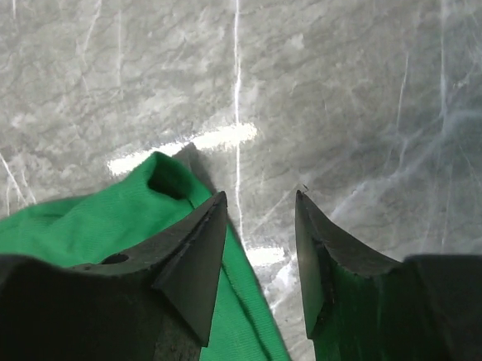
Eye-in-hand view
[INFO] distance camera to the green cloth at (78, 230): 20.5 centimetres
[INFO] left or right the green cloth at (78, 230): Left
